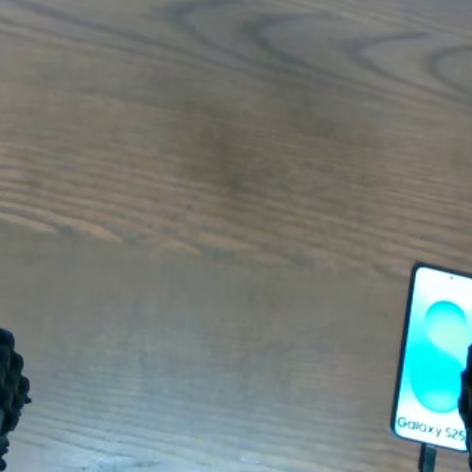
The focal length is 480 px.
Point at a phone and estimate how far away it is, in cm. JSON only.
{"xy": [444, 326], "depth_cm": 45.3}
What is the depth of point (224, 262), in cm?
45.5
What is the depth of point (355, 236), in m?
0.48
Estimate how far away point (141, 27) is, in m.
0.51
